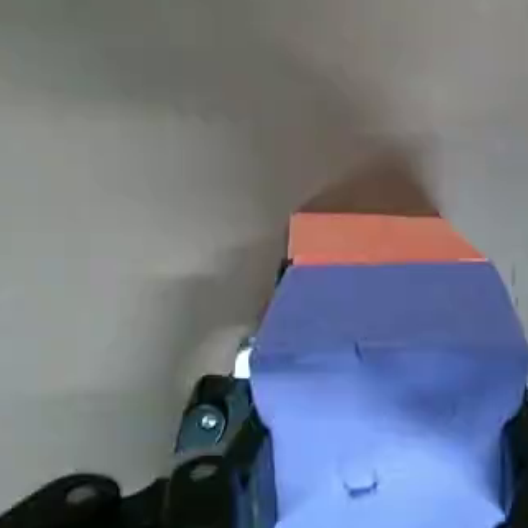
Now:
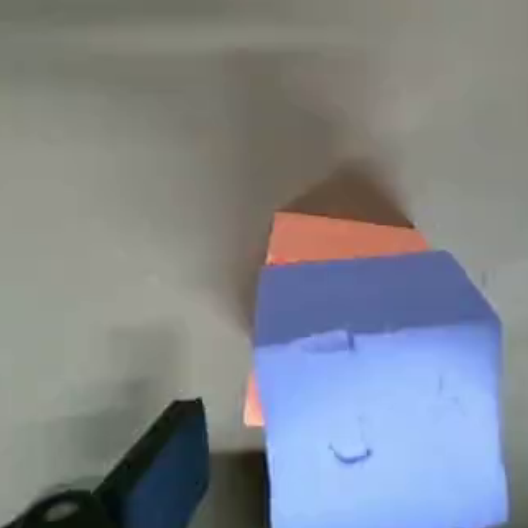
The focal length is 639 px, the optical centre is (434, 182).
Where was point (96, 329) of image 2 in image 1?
[119, 321]
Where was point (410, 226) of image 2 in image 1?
[441, 222]
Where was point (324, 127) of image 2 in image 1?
[353, 117]
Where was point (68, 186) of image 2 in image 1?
[91, 175]
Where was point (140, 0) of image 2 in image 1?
out of view
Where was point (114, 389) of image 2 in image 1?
[137, 381]
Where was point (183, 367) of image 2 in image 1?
[206, 362]
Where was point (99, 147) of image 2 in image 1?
[122, 135]
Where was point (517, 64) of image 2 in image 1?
out of view
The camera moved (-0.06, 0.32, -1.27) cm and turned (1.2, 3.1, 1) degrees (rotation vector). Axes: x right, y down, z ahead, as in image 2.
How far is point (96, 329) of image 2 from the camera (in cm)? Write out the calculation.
Match in image 1: (119, 321)
Lens distortion: small
With the camera's turn undone = (119, 321) rotated by (-1.2, -3.1, -1) degrees = (76, 345)
Shift in x = 76 − 96 = -20 px
Pixels from centre = 76 − 434 = -358 px
Depth = (focal length × move right − pixels from centre × move ahead) ÷ shift = (639 × (-0.06) − (-358) × (-1.27)) ÷ (-20) = (-38.34 − 454.66) ÷ (-20) = -493 ÷ (-20) = 24.6 cm
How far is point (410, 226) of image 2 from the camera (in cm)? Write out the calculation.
Match in image 1: (441, 222)
Lens distortion: small
With the camera's turn undone = (441, 222) rotated by (-1.2, -3.1, -1) degrees = (407, 236)
Shift in y = 236 − 226 = 10 px
Pixels from centre = 236 − 182 = 54 px
Depth = (focal length × move down − pixels from centre × move ahead) ÷ shift = (639 × 0.32 − 54 × (-1.27)) ÷ 10 = (204.48 − (-68.58)) ÷ 10 = 273.06 ÷ 10 = 27.3 cm
